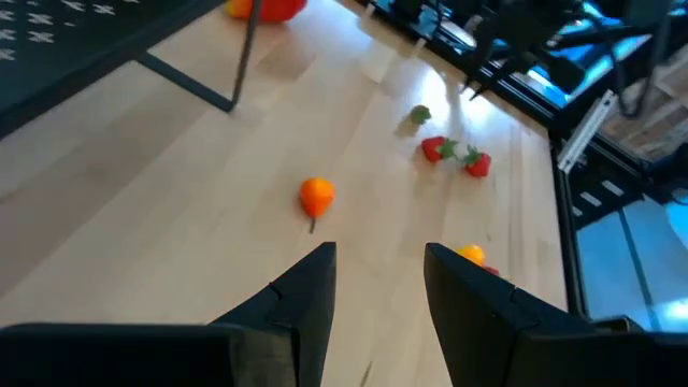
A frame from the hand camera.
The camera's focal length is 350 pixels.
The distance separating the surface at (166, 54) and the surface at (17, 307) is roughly 266 mm.
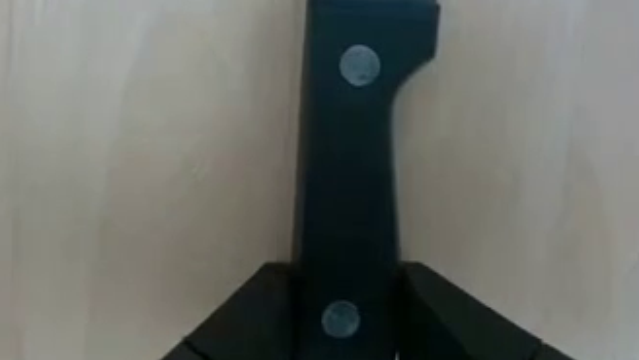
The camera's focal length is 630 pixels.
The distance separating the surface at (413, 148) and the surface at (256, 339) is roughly 46 mm.
